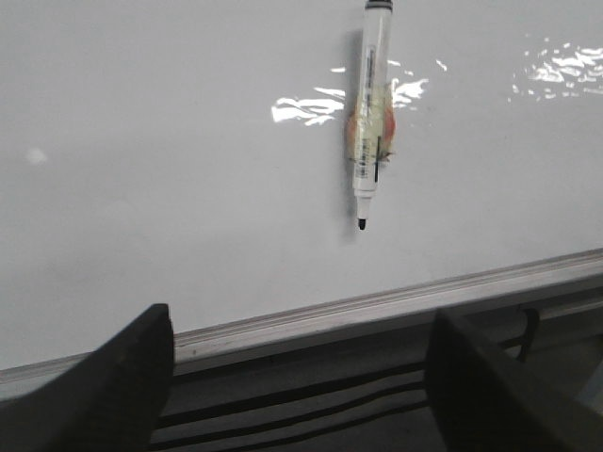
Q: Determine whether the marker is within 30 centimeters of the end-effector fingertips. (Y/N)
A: Y.
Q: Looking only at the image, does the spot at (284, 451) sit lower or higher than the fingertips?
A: Lower.
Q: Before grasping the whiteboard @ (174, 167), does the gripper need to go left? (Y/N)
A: Y.
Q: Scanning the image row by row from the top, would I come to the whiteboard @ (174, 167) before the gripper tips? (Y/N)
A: Y.
